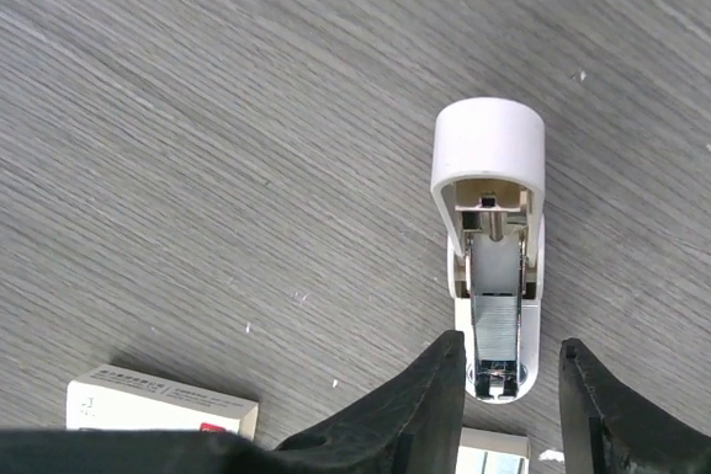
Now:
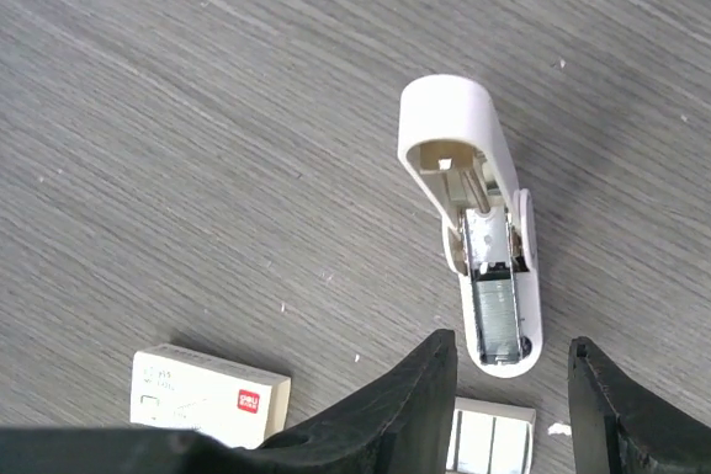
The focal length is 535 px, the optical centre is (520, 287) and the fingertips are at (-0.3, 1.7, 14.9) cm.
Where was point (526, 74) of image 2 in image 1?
[541, 85]
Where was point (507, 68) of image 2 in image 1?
[519, 76]
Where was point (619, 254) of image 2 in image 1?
[627, 286]
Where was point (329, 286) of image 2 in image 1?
[303, 307]
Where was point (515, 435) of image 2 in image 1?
[506, 466]
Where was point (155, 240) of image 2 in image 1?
[84, 247]
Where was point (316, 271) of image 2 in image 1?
[287, 290]
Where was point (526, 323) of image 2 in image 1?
[525, 351]
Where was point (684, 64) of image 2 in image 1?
out of view
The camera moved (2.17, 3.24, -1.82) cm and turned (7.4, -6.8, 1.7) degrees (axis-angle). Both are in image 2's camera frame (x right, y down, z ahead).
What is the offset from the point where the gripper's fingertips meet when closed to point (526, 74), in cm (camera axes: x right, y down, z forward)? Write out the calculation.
Match in image 1: (541, 85)
Lens distortion: small
Without the rotation = (541, 85) rotated by (-7.4, 6.8, -1.7) degrees = (598, 158)
Parallax in y = 158 - 74 = 84 px
Pixels from centre = 158 - 287 = -129 px
Depth = (focal length × move down - pixels from centre × move ahead) / parallax = (535 × 3.24 - (-129) × (-1.82)) / 84 = (1733.4 - 234.78) / 84 = 1498.62 / 84 = 17.8 cm
Right of the camera = (x - centre x) × depth / focal length = (526 - 520) × 17.8 / 535 = 0.2 cm
Down from the camera = (y - centre y) × depth / focal length = (74 - 287) × 17.8 / 535 = -7.1 cm
Offset = (right, down, depth) - fingertips = (0.2, -7.1, 17.8) - (-0.3, 1.7, 14.9) = (0.5, -8.8, 2.9) cm
Between the fingers? no
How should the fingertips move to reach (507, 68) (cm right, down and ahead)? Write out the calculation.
Match in image 1: (519, 76)
Lens distortion: small
Without the rotation = (519, 76) rotated by (-7.4, 6.8, -1.7) degrees = (577, 151)
Parallax in y = 151 - 68 = 83 px
Pixels from centre = 151 - 287 = -136 px
Depth = (focal length × move down - pixels from centre × move ahead) / parallax = (535 × 3.24 - (-136) × (-1.82)) / 83 = (1733.4 - 247.52) / 83 = 1485.88 / 83 = 17.9 cm
Right of the camera = (x - centre x) × depth / focal length = (507 - 520) × 17.9 / 535 = -0.4 cm
Down from the camera = (y - centre y) × depth / focal length = (68 - 287) × 17.9 / 535 = -7.3 cm
Offset = (right, down, depth) - fingertips = (-0.4, -7.3, 17.9) - (-0.3, 1.7, 14.9) = (-0.1, -9.0, 3.0) cm
Between the fingers? no
